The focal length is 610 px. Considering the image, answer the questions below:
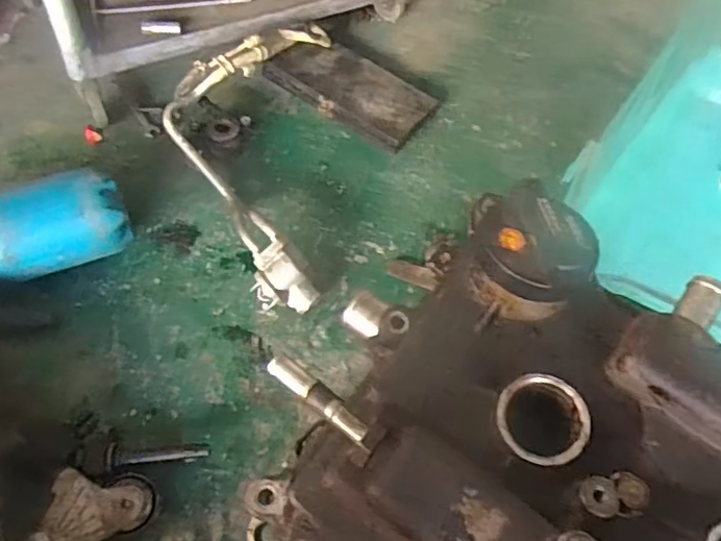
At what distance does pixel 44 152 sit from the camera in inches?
41.20

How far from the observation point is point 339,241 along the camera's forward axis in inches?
38.55

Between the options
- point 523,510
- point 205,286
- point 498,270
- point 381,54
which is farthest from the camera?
point 381,54

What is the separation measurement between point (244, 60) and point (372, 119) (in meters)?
0.247

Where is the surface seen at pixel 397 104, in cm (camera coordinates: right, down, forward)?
(6.6, -30.2, 109.5)

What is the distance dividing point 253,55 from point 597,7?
2.781ft

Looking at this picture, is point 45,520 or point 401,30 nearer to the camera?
point 45,520

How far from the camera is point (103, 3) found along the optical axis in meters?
1.041

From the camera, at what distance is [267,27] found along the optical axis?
43.49 inches

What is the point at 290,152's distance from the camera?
42.50 inches

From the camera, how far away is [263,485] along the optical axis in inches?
11.38

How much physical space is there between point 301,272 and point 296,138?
1.034 ft

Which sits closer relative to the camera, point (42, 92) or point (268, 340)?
point (268, 340)

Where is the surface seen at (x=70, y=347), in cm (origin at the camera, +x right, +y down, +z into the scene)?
(-40.6, 10.7, 84.2)

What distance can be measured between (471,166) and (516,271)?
2.875 feet

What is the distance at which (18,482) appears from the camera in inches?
29.01

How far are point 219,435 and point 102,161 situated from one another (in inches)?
20.89

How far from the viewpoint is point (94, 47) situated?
0.989m

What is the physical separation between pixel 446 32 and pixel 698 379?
1175 mm

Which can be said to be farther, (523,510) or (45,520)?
(45,520)

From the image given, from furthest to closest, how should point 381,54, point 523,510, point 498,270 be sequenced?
1. point 381,54
2. point 498,270
3. point 523,510

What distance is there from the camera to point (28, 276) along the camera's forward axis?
2.755ft

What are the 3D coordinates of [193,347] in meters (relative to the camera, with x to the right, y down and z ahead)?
(-0.241, 0.110, 0.870)
